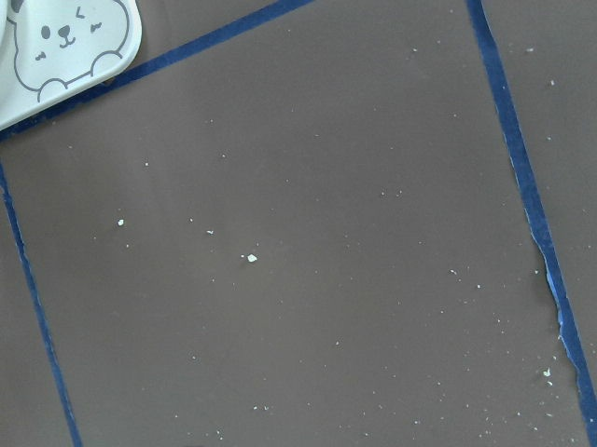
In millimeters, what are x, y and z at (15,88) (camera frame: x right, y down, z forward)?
(-239, -112, 360)

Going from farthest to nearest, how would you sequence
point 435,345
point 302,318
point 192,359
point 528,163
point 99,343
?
point 99,343, point 192,359, point 302,318, point 435,345, point 528,163

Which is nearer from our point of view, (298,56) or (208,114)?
(298,56)

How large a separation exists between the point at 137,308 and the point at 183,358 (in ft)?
0.181

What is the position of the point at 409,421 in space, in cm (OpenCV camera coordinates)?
(7.5, 13.6, 29.4)

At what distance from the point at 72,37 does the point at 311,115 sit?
0.679 feet

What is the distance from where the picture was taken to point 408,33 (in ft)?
0.899

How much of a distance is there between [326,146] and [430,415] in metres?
0.195

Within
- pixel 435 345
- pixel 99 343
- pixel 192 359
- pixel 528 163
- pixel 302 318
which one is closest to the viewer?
pixel 528 163

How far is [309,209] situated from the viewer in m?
0.302

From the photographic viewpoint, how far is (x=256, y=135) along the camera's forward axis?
308 millimetres

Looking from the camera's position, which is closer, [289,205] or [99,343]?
[289,205]

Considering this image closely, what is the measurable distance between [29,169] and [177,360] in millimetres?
207

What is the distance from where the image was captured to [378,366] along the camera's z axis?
0.297 meters

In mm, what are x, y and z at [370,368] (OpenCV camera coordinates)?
(49, 101, 299)

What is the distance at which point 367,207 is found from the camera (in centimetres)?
29.0

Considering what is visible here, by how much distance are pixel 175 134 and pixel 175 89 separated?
33mm

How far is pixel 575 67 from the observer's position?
0.250m

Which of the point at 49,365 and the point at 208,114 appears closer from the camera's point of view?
the point at 208,114

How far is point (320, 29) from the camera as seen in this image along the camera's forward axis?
289mm

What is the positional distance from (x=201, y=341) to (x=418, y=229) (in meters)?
0.184

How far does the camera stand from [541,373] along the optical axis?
10.57 inches

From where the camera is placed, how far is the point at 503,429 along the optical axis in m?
0.277
